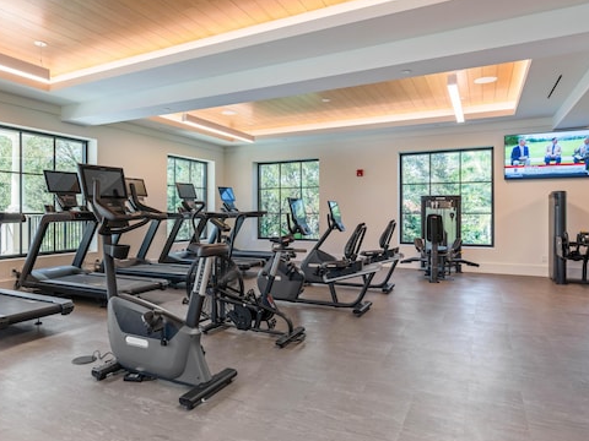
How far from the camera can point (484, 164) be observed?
28.3ft

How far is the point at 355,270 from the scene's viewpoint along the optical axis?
581 centimetres

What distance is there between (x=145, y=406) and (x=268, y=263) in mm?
2260

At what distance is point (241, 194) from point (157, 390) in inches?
322

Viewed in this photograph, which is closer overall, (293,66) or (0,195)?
(293,66)

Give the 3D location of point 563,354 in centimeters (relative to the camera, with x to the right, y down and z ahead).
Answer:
(225, 113, 374)

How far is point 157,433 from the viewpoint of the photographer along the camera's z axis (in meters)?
2.24

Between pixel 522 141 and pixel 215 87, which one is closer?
pixel 215 87

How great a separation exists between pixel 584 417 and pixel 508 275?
608cm

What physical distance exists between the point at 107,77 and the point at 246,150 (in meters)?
5.62

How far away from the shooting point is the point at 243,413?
2.51m

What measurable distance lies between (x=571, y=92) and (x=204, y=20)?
5.16 m

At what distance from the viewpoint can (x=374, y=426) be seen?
241cm

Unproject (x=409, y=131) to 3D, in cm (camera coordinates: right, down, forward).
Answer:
(236, -186, 886)

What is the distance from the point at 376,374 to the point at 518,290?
4395 millimetres

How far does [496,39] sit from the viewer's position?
3.83 metres

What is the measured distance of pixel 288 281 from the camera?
5354mm

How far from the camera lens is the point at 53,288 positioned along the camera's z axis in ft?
17.3

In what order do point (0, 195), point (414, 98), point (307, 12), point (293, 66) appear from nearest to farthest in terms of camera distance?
1. point (307, 12)
2. point (293, 66)
3. point (0, 195)
4. point (414, 98)

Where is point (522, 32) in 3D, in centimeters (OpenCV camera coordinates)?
(195, -163, 375)

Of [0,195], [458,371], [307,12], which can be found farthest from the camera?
[0,195]

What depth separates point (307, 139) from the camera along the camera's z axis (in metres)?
9.70

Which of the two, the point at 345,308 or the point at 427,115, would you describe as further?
the point at 427,115
